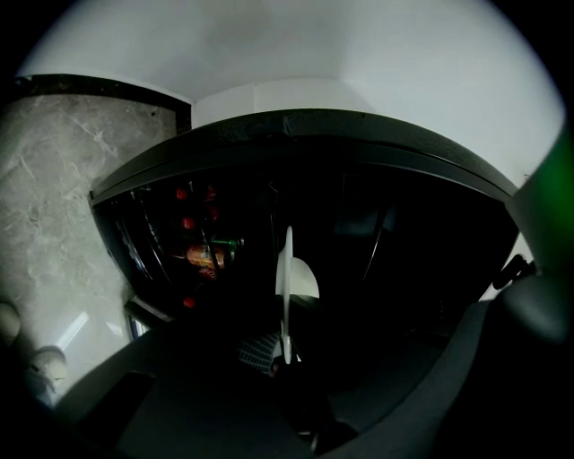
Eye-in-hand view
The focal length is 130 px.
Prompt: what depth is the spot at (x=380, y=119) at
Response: ~6.4 cm

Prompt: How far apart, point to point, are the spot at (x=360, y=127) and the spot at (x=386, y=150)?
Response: ~2.4 cm

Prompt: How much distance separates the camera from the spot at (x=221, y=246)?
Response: ~31.3 cm

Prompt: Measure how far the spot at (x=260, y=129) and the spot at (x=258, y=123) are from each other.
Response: ~0.5 cm

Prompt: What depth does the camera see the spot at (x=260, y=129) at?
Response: ~7.6 cm

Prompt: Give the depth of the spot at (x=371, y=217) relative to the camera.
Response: ~38.8 cm

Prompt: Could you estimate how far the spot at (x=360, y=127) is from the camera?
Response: ~6.9 cm

